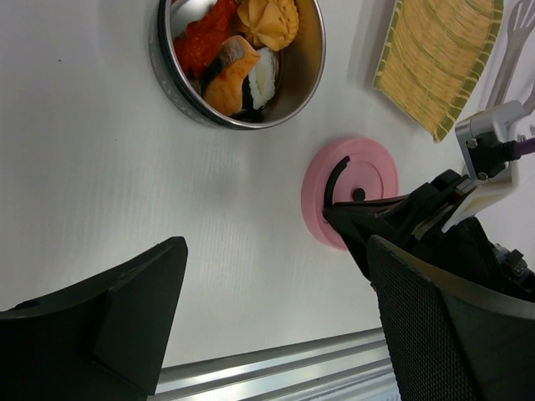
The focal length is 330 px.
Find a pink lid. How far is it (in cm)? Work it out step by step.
Pixel: (370, 171)
Edges: (307, 226), (383, 146)
Span in the image = √((383 - 307)² + (226 - 146)²) = 110 px
Actual span ≈ 12.1 cm
Depth = focal length × actual span / span in the image = 330 × 12.1 / 110 = 36.3 cm
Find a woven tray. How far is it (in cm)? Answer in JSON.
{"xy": [439, 45], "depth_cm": 38.6}
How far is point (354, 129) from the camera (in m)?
0.352
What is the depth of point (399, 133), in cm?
38.8
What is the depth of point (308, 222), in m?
0.337
